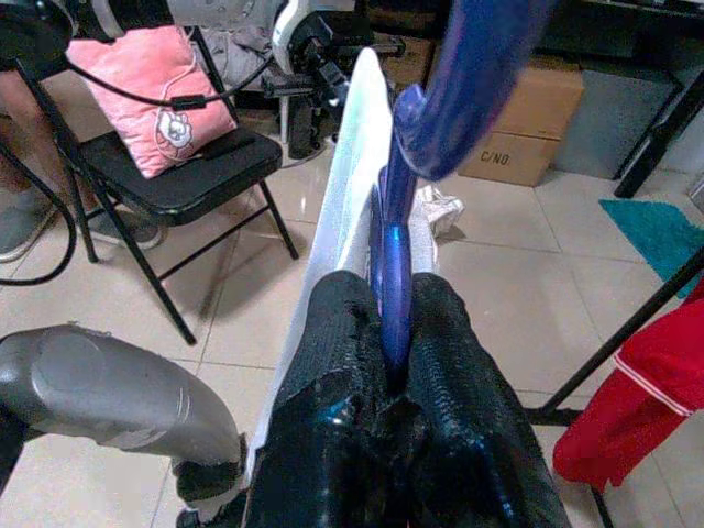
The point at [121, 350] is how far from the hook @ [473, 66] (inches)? 16.9
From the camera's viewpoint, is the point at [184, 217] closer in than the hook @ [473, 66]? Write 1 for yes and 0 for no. 0
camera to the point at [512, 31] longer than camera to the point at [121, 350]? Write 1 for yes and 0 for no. 0
